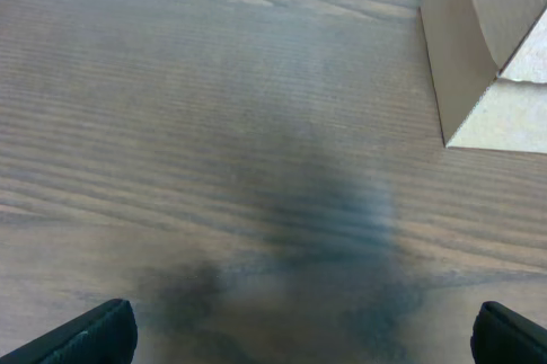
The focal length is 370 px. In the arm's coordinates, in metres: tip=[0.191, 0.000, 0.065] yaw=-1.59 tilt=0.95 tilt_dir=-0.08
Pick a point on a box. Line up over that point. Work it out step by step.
Box: at (545, 51)
Going straight down, the gripper lands at: (284, 347)
Error right in the image ≈ 0.101 m
Error up in the image ≈ 0.107 m
Image right, in the arm's axes = (cos(yaw), sin(yaw)) = (cos(-1.59), sin(-1.59)) = (-0.019, -1.000)
Image up, in the arm's axes = (-sin(yaw), cos(yaw)) = (1.000, -0.019)
Move = error right × image right + error up × image up = 0.101 × (-0.019, -1.000) + 0.107 × (1.000, -0.019) = (0.105, -0.103) m
Target = tip + move = (0.191, 0.000) + (0.105, -0.103) = (0.296, -0.103) m
Length of the move = √(0.105² + (-0.103)²) = 0.147 m
Lined up to begin with (within 0.02 m)? 0.147 ≥ 0.02, so no
